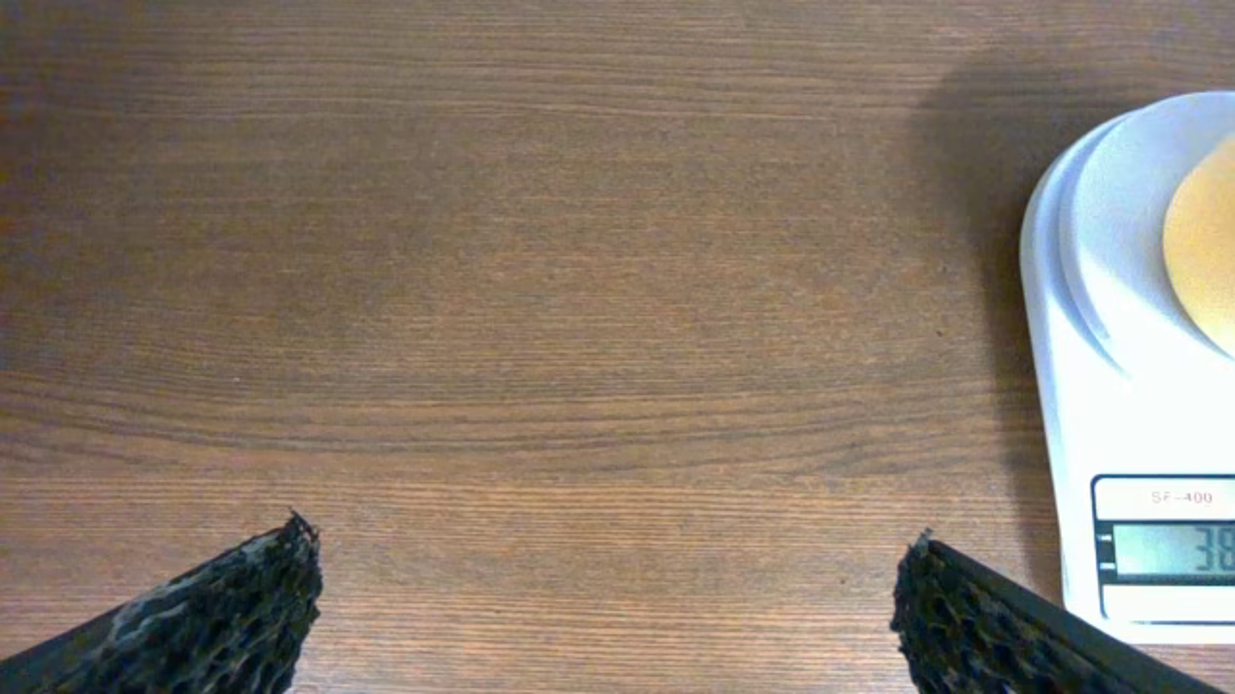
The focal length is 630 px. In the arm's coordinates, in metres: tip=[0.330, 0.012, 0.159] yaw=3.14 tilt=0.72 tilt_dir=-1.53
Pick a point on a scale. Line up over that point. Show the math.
Scale: pixel (1133, 373)
Going straight down, the gripper lands at: (629, 537)
Error right in the image ≈ 0.197 m
Error up in the image ≈ 0.063 m
Image right, in the arm's axes = (cos(yaw), sin(yaw)) = (cos(3.14), sin(3.14)) = (-1.000, 0.002)
Image up, in the arm's axes = (-sin(yaw), cos(yaw)) = (-0.002, -1.000)
Move = error right × image right + error up × image up = 0.197 × (-1.000, 0.002) + 0.063 × (-0.002, -1.000) = (-0.197, -0.063) m
Target = tip + move = (0.330, 0.012) + (-0.197, -0.063) = (0.133, -0.051) m
Distance to move = √((-0.197)² + (-0.063)²) = 0.207 m
Lined up before moving (within 0.02 m)? 0.207 ≥ 0.02, so no
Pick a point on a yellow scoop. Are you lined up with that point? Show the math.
Yellow scoop: pixel (1199, 234)
Going straight down, the gripper lands at: (629, 537)
Error right in the image ≈ 0.197 m
Error up in the image ≈ 0.103 m
Image right, in the arm's axes = (cos(yaw), sin(yaw)) = (cos(3.14), sin(3.14)) = (-1.000, 0.002)
Image up, in the arm's axes = (-sin(yaw), cos(yaw)) = (-0.002, -1.000)
Move = error right × image right + error up × image up = 0.197 × (-1.000, 0.002) + 0.103 × (-0.002, -1.000) = (-0.197, -0.103) m
Target = tip + move = (0.330, 0.012) + (-0.197, -0.103) = (0.133, -0.091) m
Distance to move = √((-0.197)² + (-0.103)²) = 0.222 m
Lined up (within 0.02 m)? 0.222 ≥ 0.02, so no
